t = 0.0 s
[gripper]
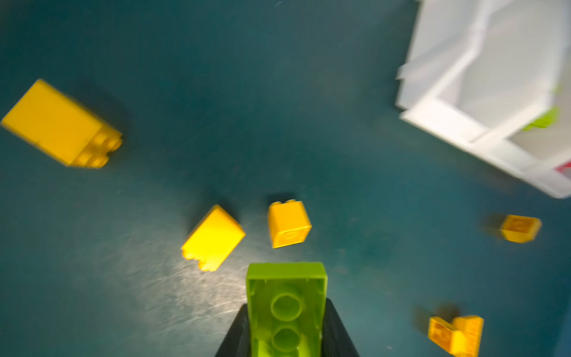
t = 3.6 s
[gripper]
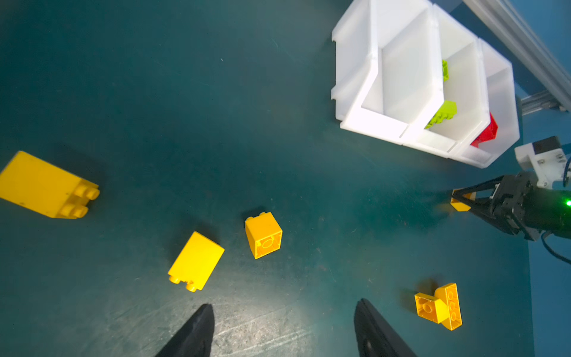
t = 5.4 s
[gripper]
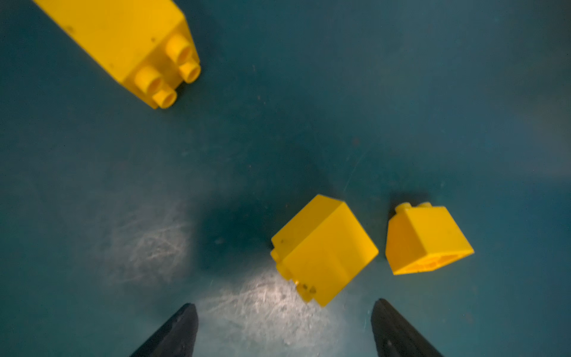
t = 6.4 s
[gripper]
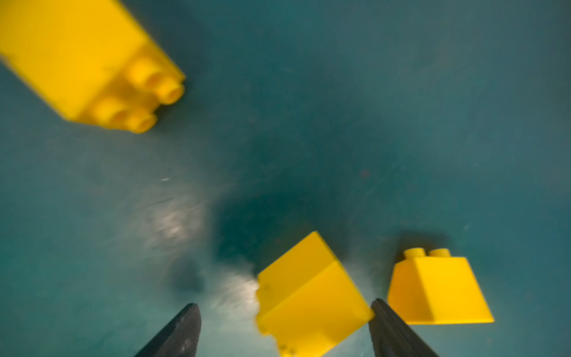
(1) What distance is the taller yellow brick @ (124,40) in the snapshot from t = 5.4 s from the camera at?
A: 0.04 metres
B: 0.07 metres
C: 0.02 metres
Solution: B: 0.07 metres
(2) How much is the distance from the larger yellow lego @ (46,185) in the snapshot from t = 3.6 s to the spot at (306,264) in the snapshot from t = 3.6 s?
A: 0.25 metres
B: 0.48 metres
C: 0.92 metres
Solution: A: 0.25 metres
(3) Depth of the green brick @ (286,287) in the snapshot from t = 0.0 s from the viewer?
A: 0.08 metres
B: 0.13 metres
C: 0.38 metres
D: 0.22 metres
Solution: A: 0.08 metres
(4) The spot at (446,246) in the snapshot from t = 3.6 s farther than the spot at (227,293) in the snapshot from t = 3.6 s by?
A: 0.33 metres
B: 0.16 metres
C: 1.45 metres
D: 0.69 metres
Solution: B: 0.16 metres
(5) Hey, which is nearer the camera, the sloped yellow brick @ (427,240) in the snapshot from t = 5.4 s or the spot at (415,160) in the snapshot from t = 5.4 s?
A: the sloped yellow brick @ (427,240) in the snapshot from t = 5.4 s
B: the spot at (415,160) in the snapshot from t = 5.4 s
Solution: A: the sloped yellow brick @ (427,240) in the snapshot from t = 5.4 s
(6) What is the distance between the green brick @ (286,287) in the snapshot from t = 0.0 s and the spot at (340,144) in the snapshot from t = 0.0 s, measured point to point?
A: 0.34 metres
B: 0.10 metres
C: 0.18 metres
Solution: C: 0.18 metres
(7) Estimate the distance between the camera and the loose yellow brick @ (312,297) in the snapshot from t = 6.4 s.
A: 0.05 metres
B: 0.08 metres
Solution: B: 0.08 metres
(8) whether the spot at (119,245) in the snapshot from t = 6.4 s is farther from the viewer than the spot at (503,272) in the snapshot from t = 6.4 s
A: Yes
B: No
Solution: B: No
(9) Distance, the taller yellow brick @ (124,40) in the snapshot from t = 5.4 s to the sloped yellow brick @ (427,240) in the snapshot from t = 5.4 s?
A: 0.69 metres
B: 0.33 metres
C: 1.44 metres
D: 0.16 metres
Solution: D: 0.16 metres
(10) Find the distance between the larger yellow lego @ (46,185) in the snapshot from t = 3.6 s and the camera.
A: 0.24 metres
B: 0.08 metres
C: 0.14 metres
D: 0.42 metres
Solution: C: 0.14 metres
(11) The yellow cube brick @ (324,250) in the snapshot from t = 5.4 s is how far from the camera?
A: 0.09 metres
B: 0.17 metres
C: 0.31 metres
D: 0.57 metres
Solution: A: 0.09 metres
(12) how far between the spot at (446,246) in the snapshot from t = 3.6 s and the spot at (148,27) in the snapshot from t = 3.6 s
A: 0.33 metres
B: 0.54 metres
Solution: B: 0.54 metres
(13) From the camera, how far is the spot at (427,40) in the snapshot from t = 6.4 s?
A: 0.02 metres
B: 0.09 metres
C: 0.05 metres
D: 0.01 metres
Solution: B: 0.09 metres
